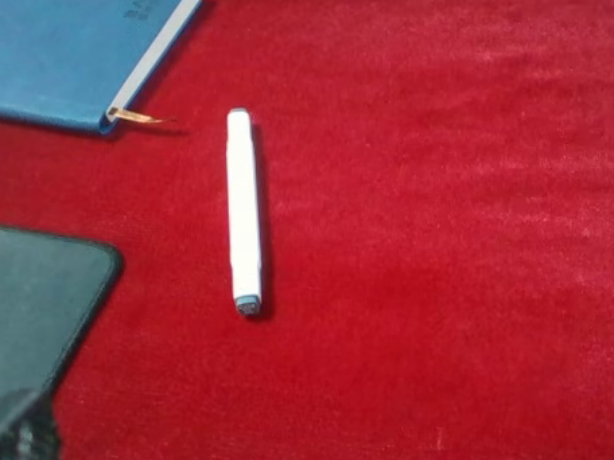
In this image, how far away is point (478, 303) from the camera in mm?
427

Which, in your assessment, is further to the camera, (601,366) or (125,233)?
(125,233)

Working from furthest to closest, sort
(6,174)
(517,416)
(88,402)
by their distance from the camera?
(6,174)
(88,402)
(517,416)

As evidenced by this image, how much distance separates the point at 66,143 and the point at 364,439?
286 millimetres

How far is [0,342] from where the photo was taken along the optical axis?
0.45m

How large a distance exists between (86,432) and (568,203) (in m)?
0.28

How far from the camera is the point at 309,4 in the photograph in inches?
24.11

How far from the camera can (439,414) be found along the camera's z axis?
0.39 meters

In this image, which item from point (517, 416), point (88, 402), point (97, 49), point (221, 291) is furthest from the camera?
point (97, 49)

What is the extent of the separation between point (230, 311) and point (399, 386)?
0.10 m

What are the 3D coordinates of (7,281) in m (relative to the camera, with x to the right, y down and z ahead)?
(-0.168, 0.029, 0.472)

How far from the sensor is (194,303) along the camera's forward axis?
1.476ft

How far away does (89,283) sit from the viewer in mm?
465

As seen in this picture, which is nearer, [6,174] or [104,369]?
[104,369]

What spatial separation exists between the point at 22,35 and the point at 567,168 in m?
0.39

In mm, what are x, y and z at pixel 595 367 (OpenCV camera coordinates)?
(140, 67, 395)

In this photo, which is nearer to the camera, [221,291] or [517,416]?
[517,416]

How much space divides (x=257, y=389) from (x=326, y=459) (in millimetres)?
52

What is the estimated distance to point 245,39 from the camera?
0.59 meters

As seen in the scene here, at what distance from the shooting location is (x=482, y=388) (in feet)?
1.30

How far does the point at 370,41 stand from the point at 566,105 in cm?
14.5

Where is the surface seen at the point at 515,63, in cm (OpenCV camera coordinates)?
(13.9, -11.1, 54.3)

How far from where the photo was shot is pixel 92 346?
0.44 m
